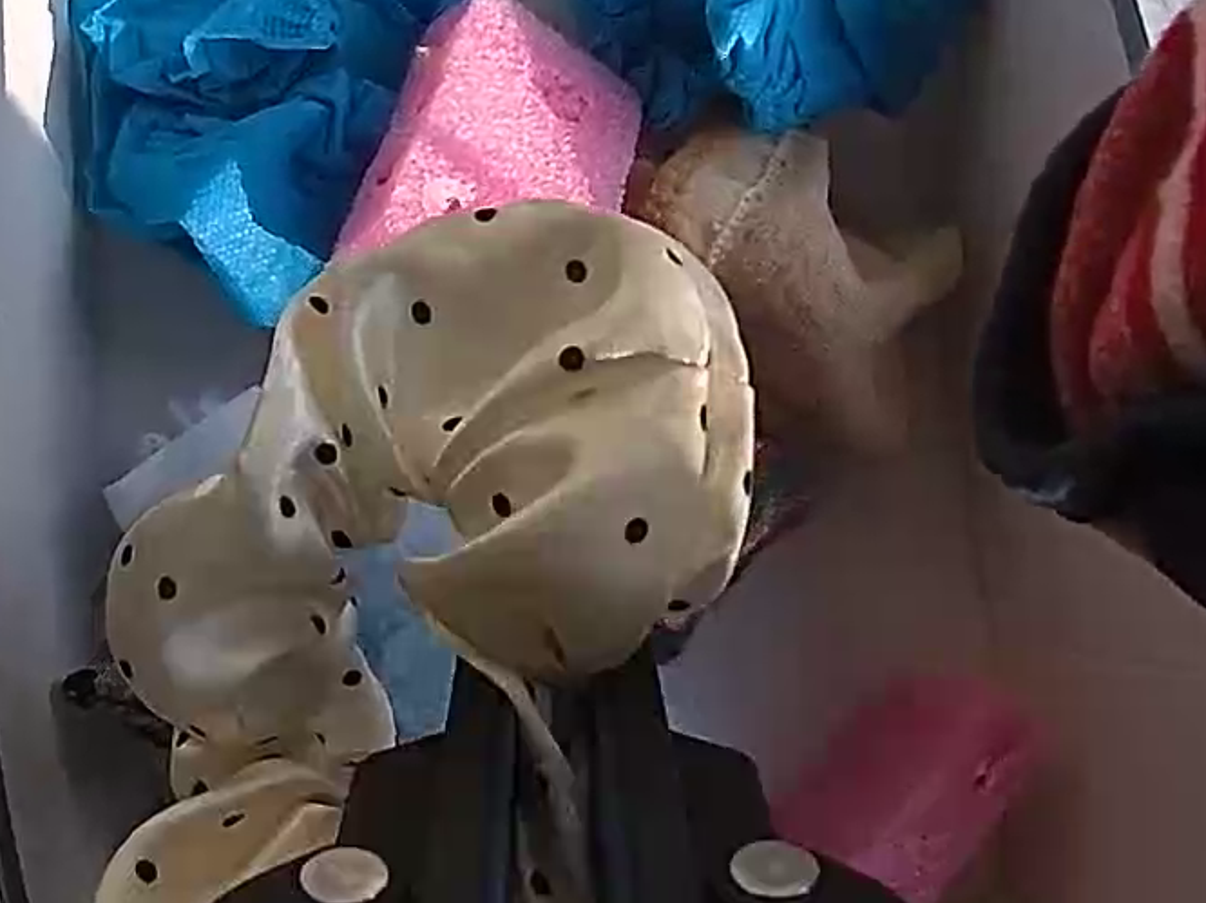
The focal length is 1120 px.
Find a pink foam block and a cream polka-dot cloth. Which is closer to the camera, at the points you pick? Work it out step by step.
Pink foam block: at (511, 109), depth ~ 20.4 cm
Cream polka-dot cloth: at (542, 371), depth ~ 11.0 cm
Depths: 11.0 < 20.4
Answer: cream polka-dot cloth
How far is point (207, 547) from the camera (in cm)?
11.5
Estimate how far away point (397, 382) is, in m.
0.125
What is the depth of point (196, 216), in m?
0.189
